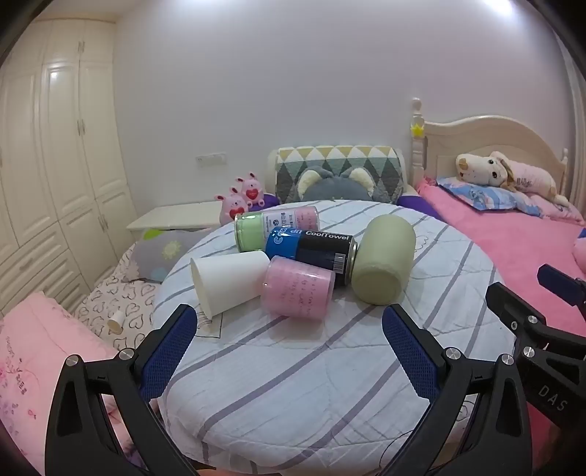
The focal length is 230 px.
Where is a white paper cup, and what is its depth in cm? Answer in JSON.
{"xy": [229, 280], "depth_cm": 22.8}
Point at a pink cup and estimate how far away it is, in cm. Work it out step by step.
Position in the image: (297, 287)
Endpoints: (263, 281), (329, 300)
Apparent span = sqrt((329 - 263)^2 + (300 - 281)^2) = 69 px
Real span: about 6.7 cm
Depth = focal length * real span / apparent span = 230 * 6.7 / 69 = 22.3 cm
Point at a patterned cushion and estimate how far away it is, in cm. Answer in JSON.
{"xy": [338, 160], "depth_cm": 107.5}
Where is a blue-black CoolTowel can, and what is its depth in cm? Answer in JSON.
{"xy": [311, 251], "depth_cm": 26.6}
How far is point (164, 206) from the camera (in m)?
1.622
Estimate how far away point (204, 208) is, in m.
1.408
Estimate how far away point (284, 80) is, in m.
1.044
